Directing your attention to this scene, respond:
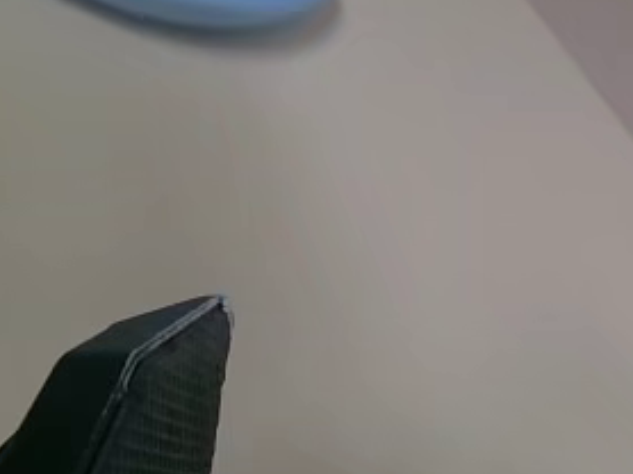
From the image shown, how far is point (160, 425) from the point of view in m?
0.08

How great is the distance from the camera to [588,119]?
0.52 meters

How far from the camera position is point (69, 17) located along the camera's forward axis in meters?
0.38

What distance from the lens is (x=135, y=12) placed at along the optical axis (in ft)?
1.28

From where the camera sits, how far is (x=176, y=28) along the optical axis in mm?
407

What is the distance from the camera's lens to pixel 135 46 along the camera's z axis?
0.38 metres

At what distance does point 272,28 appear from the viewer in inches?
17.54

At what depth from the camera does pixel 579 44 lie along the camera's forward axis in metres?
0.61

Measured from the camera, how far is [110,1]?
383 millimetres
